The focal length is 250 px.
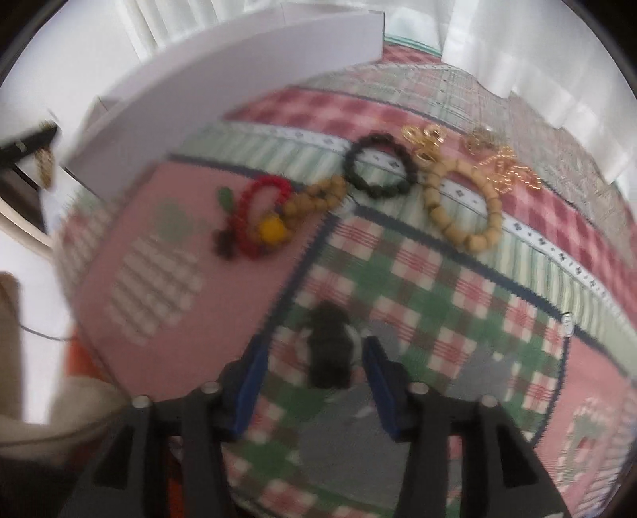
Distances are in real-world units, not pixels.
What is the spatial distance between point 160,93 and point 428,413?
340mm

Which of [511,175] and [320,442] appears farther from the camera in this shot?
[511,175]

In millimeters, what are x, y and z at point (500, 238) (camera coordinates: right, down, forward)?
(161, -32, 166)

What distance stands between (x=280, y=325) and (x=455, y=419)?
0.124 meters

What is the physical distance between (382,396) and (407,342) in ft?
0.260

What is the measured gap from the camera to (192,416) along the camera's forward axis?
6.0 centimetres

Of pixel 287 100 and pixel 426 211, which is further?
pixel 287 100

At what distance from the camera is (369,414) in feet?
0.452

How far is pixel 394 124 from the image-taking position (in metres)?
0.218

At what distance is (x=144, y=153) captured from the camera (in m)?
0.225

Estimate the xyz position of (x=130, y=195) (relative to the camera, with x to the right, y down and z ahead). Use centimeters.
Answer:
(-23.2, -10.1, 23.4)

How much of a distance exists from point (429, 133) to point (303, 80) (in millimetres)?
196

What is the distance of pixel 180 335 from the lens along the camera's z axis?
166 millimetres

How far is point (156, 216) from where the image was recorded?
21.2cm

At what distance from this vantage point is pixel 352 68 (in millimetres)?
273

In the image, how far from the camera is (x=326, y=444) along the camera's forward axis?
0.132 meters

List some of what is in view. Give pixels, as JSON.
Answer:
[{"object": "wooden bead bracelet", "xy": [462, 207]}, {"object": "red bead bracelet", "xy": [261, 215]}, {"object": "black bead bracelet", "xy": [380, 165]}]

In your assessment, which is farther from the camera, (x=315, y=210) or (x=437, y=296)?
(x=315, y=210)
